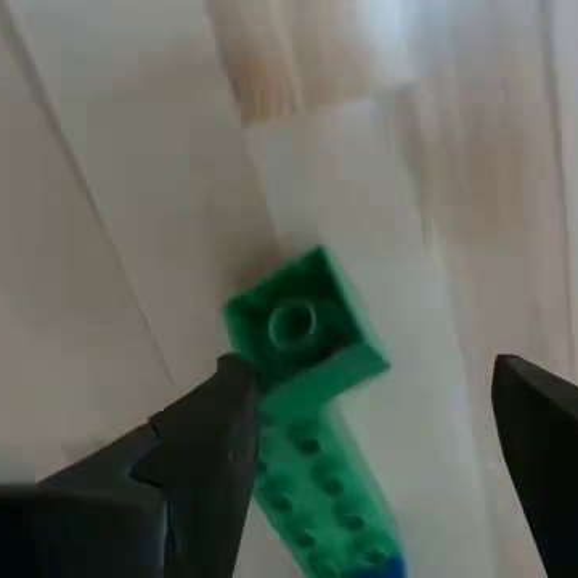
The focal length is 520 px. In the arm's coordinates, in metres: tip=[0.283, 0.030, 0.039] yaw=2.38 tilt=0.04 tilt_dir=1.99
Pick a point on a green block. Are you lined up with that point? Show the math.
Green block: at (297, 328)
Spot straight below the gripper: (369, 355)
Offset right in the picture ≈ -0.016 m
Offset up in the picture ≈ 0.003 m
Picture right, in the arm's axes = (cos(yaw), sin(yaw)) = (cos(2.38), sin(2.38)) = (-0.724, 0.690)
Picture up, in the arm's axes = (-sin(yaw), cos(yaw)) = (-0.690, -0.724)
Move = offset right * picture right + offset up * picture up = -0.016 * (-0.724, 0.690) + 0.003 * (-0.690, -0.724) = (0.010, -0.013) m
New position = tip + move = (0.283, 0.030) + (0.010, -0.013) = (0.293, 0.017) m
Length of the move = sqrt(0.010^2 + (-0.013)^2) = 0.016 m
Lined up (within 0.02 m)? 0.016 < 0.02, so yes
